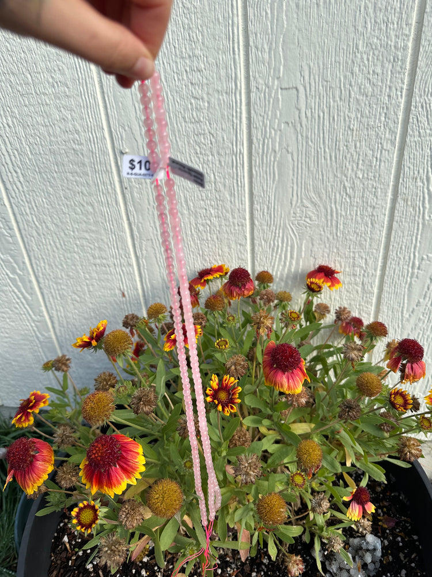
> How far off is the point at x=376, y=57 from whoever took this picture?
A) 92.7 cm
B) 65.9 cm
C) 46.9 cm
C
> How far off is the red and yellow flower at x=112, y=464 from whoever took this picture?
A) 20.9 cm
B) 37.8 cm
B
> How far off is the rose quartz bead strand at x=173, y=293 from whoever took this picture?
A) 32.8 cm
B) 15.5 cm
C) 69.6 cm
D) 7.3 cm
A
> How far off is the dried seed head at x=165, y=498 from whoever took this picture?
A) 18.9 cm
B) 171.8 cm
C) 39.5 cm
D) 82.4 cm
C
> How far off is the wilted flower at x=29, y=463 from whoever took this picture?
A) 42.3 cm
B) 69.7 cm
A
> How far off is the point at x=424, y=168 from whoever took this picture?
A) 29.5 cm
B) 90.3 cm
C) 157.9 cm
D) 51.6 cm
D
